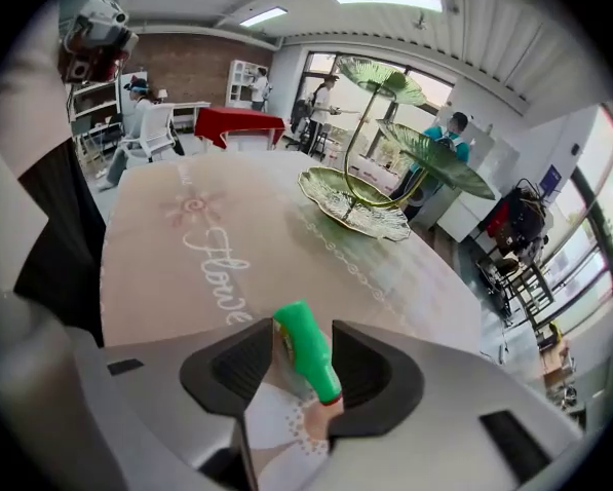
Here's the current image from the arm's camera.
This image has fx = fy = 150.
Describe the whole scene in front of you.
My dark gripper jaws are around a small green object with a red end, over a table with a pale pink floral covering. A green leaf-shaped tiered stand sits on the far part of the table. Behind it are several people, a white chair, a table with a red cloth, shelves and large windows.
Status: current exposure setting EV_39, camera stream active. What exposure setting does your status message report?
EV_39
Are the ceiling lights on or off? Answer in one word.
On
Please determine how far apart the spot at pixel 316,258 and the green tube at 307,350 are. [metres]
0.126 m
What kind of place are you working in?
I'm in a bright indoor room that looks like a workshop or lab, with desks, equipment and large windows.
Would the spot at pixel 186,244 be more than 0.08 m from the camera in this shot? Write 1 for yes and 0 for no.
1
How much further from the lens than the spot at pixel 316,258 is the spot at pixel 200,171, in metres?
0.076 m
camera to the green tube at 307,350 distance pls
[metres]
0.114 m
